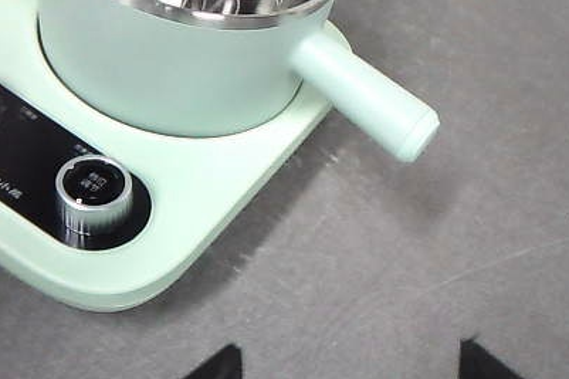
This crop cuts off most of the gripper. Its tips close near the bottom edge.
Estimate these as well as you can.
### The pot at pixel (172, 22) sideways from the fingers: how far? Use cm. Digits only. Use signs: + is right.
-7.9

### How far in the gripper's pointing direction does the pot lie beyond the fingertips? Use cm. Digits only.
19.1

